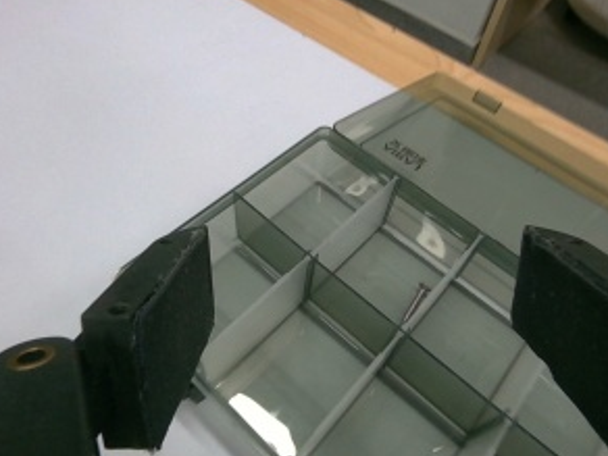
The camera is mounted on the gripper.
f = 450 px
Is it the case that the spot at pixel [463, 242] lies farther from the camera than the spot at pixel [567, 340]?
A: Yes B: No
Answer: A
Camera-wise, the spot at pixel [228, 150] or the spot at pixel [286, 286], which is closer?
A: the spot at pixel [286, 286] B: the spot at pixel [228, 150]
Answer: A
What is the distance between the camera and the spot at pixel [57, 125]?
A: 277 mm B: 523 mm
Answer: A
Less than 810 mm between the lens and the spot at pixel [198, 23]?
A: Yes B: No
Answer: A
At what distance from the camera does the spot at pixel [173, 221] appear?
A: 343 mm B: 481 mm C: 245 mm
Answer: C
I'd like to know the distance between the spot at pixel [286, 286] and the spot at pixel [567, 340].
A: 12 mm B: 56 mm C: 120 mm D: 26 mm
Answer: C
